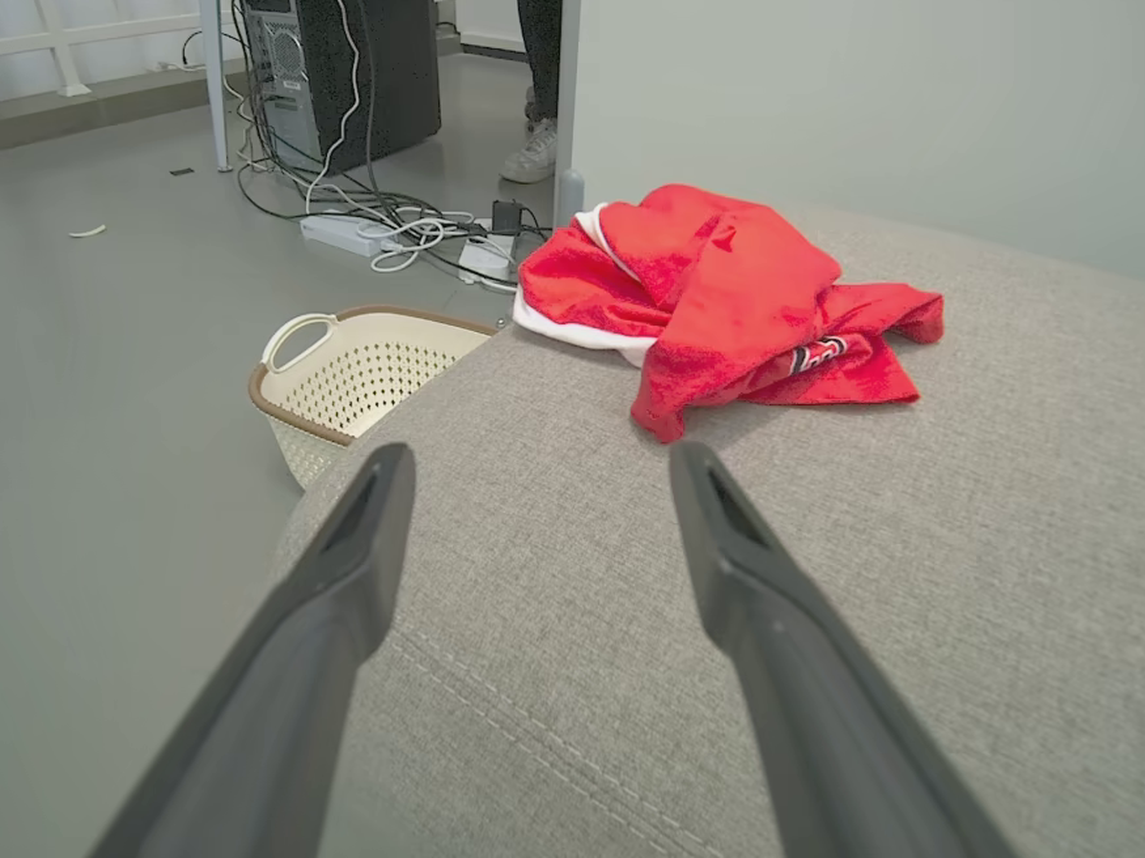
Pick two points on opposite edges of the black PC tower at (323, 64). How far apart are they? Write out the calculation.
Actual span ≈ 46.7 cm
Opposite edges: (254, 69), (436, 57)
Span in pixels = √((436 - 254)² + (69 - 57)²) = 182 px
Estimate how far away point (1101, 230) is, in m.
0.619
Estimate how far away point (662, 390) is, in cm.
24.7
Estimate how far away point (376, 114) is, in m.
1.671
